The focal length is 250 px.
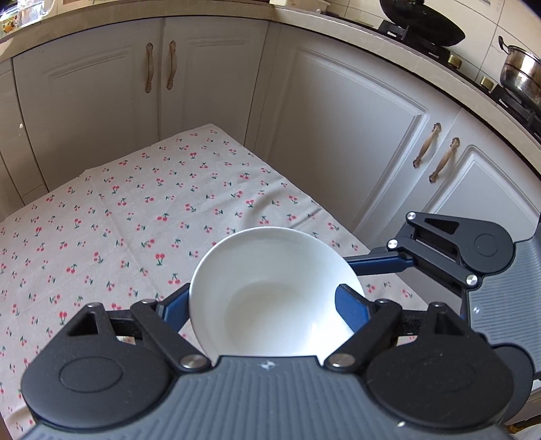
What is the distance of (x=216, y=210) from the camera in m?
0.35

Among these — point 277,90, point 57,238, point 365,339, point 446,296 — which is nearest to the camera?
point 365,339

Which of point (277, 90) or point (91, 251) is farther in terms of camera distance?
point (277, 90)

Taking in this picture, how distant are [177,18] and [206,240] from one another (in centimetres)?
55.6

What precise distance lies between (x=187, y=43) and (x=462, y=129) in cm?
71.2

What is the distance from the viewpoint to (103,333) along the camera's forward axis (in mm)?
65

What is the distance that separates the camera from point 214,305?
14.6 cm

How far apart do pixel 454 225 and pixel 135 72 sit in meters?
0.68

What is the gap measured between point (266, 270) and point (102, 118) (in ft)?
1.98

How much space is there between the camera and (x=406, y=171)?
593 millimetres

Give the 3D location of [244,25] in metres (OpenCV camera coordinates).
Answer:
(-0.070, -0.602, 0.575)

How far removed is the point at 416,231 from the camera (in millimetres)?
154

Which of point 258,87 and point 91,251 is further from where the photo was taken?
point 258,87

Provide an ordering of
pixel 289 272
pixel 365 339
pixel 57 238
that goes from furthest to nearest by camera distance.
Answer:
pixel 57 238 → pixel 289 272 → pixel 365 339

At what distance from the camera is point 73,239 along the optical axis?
10.50 inches

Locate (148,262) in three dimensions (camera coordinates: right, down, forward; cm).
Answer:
(-14.2, 4.2, 27.7)

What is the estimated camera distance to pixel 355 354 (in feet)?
0.20

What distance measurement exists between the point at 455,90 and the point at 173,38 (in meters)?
0.67

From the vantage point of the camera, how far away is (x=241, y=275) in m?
0.17

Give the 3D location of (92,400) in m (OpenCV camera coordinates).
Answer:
(-0.038, 0.037, 0.035)

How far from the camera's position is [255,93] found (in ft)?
2.72

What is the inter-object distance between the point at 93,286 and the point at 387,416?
1.011 feet

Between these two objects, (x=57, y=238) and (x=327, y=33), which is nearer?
(x=57, y=238)
